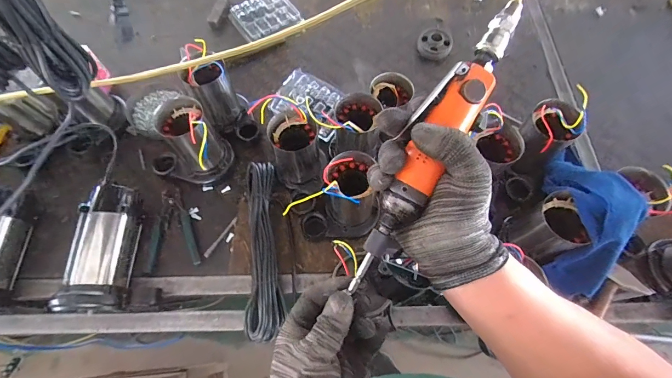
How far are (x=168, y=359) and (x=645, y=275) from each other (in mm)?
1565

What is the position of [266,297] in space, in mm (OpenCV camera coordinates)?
(-128, 199, 615)

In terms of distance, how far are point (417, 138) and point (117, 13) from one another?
42.3 centimetres

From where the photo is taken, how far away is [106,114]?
775 mm

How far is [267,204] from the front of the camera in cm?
69.3

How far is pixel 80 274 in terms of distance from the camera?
23.50 inches

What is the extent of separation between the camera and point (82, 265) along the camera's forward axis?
1.988 feet

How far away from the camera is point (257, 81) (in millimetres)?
880

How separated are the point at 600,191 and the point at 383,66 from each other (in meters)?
0.58

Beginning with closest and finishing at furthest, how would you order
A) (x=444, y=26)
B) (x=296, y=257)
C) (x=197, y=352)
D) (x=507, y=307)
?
(x=507, y=307)
(x=296, y=257)
(x=444, y=26)
(x=197, y=352)

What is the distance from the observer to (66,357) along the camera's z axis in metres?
1.28

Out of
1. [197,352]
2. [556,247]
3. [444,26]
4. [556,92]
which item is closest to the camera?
[556,247]

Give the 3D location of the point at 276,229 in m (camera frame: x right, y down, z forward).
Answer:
(-0.123, 0.085, 0.699)

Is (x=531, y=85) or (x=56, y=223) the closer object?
(x=56, y=223)

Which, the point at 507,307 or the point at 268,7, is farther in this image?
the point at 268,7

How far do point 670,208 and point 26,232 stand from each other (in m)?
1.18

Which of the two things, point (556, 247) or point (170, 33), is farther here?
point (170, 33)

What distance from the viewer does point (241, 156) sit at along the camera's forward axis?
801mm

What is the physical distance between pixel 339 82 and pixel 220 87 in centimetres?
31.2

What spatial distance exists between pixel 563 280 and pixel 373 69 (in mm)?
645

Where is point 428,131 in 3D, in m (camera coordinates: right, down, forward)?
(0.072, -0.045, 0.260)

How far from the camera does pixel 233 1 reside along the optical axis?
96.3 cm

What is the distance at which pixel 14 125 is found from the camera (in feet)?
2.38
